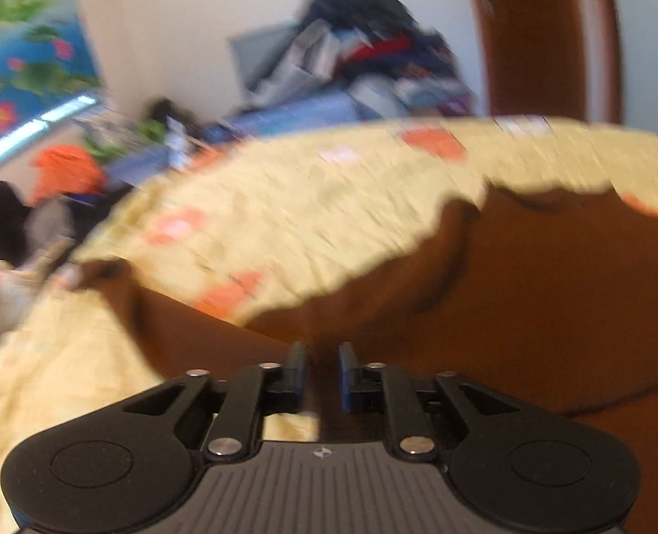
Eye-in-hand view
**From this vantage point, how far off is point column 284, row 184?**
approximately 414mm

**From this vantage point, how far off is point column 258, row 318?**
approximately 229mm

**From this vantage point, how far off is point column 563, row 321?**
approximately 165mm

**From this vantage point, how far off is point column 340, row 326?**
approximately 196mm

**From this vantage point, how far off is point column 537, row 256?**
approximately 215mm

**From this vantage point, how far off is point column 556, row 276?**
approximately 194mm

